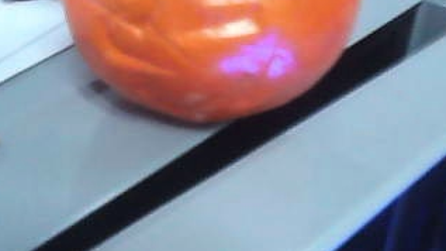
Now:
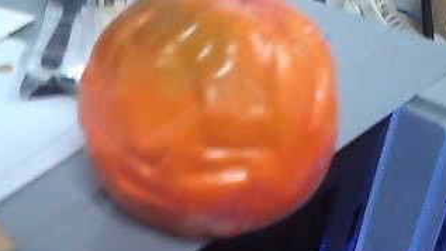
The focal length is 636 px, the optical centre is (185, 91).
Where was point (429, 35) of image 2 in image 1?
out of view
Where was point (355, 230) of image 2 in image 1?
hidden
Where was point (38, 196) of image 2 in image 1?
[20, 91]
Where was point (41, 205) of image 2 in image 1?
[23, 99]
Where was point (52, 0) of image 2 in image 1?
out of view
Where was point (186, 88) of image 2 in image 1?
out of view
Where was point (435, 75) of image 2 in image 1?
out of view
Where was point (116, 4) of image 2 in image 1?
out of view
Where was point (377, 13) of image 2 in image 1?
out of view
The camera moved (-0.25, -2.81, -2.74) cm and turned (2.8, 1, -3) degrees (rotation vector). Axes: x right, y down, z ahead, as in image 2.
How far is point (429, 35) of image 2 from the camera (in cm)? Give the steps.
Same point in image 1: out of view, so can't triangulate
Estimated depth ≈ 85.7 cm
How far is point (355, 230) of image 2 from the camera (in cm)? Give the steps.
Same point in image 1: hidden, so can't triangulate
Estimated depth ≈ 33.7 cm
